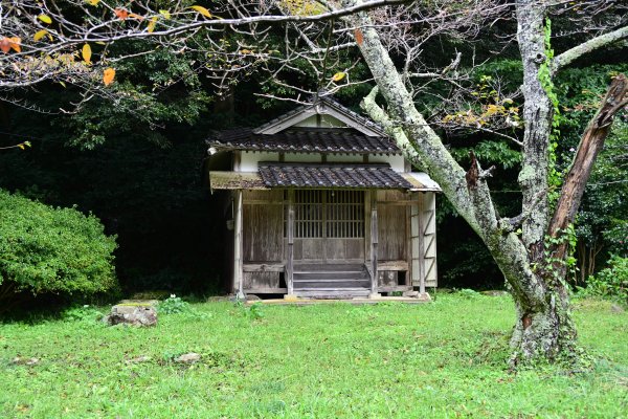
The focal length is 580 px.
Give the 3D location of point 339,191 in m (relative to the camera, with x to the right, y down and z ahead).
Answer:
(0.64, -0.46, 14.57)

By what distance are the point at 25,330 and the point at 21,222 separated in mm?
2107

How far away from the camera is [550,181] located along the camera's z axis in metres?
6.41

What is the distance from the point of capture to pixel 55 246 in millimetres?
10867

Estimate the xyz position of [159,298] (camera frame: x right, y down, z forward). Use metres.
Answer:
(-4.21, 2.41, 15.83)

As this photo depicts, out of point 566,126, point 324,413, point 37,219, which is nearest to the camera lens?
point 324,413

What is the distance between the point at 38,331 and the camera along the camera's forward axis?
9.66 meters

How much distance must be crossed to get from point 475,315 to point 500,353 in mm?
4106

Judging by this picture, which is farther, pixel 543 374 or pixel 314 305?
pixel 314 305

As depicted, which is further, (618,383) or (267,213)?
(267,213)

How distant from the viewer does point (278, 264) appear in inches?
560

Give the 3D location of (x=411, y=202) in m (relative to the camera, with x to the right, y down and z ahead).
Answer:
(2.49, -0.17, 14.78)

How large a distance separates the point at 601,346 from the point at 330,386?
3.78m

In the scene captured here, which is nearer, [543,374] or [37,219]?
[543,374]

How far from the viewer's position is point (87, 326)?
9797 millimetres

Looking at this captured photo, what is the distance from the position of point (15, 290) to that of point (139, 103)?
461 cm

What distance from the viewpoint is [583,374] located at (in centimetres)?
571

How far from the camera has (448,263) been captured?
18.2 m

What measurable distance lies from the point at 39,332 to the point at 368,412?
6.94 metres

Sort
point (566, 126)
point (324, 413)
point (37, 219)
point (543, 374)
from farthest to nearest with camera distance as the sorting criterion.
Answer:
point (566, 126), point (37, 219), point (543, 374), point (324, 413)

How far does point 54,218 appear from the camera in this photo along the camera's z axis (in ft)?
38.7

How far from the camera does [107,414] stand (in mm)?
4918

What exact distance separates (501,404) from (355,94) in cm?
1339
